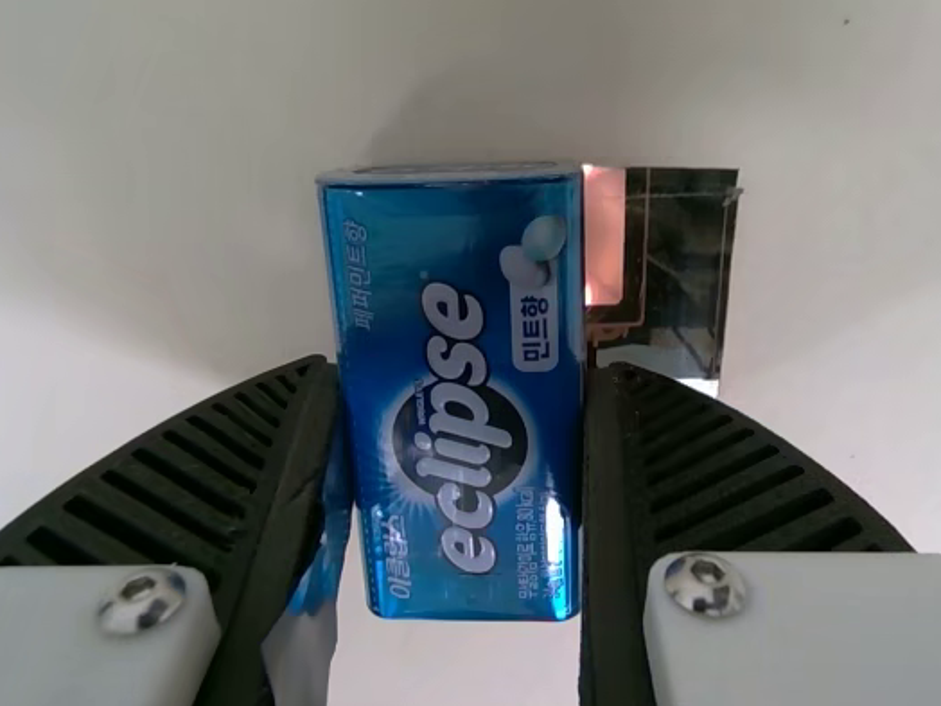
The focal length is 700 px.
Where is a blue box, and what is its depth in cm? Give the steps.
Location: (457, 261)
Edges: (343, 395), (580, 390)
Size in pixels = √((580 − 343)² + (395 − 390)²) = 237 px
Physical size ≈ 3.6 cm
Distance from the camera = focal length × physical size ÷ size in pixels = 700 × 3.6 ÷ 237 = 10.6 cm
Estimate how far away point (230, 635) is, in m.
0.07
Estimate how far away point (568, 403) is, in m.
0.11
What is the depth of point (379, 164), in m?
0.12
